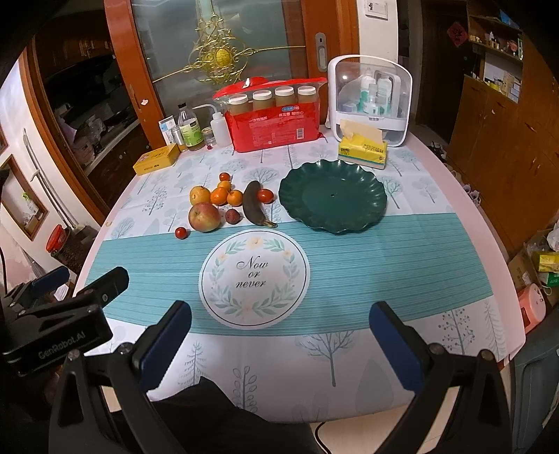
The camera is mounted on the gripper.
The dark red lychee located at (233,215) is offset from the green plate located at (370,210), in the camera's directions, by 28.8 cm left, 1.2 cm down and 2.5 cm forward.
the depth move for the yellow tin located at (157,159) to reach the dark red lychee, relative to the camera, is closer
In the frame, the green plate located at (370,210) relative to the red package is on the right.
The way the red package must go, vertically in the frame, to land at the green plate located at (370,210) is down.
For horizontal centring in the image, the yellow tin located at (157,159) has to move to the right.
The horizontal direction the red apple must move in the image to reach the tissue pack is right.
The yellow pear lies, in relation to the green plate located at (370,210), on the left side of it in the image.
